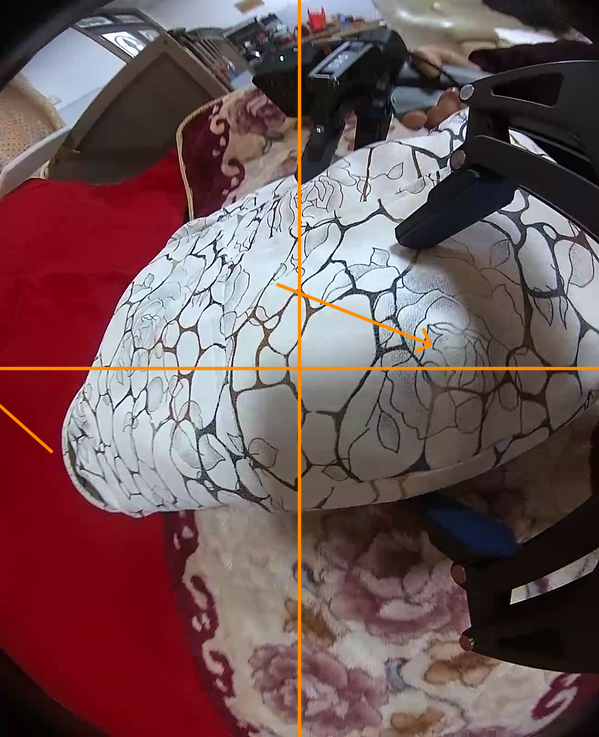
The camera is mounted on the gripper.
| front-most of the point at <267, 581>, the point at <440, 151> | point at <440, 151> |
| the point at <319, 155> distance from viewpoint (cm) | 14.7 |
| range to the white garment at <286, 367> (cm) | 10.3 |
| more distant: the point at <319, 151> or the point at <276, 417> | point at <319, 151> |
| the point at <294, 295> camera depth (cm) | 10.8 |
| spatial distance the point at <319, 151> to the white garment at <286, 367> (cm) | 14.8 |
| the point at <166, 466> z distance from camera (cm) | 12.6 |
